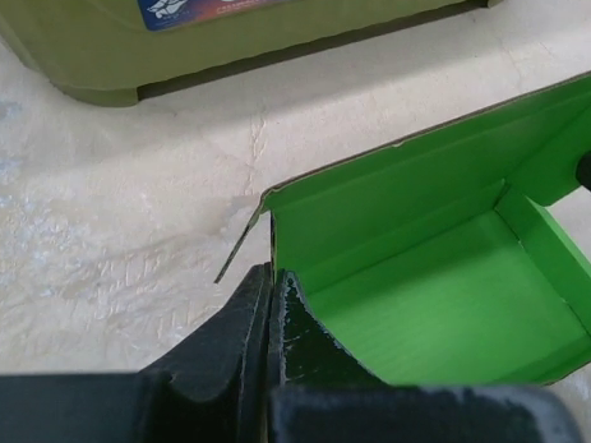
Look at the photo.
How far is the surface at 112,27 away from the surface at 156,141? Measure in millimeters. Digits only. 73
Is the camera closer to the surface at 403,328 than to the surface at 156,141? yes
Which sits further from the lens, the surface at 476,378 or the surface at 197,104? surface at 197,104
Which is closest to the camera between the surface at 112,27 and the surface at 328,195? surface at 328,195
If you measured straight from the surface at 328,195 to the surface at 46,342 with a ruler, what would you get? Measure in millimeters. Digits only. 165
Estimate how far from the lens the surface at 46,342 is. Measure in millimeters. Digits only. 232
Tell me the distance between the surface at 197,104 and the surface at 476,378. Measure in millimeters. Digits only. 205
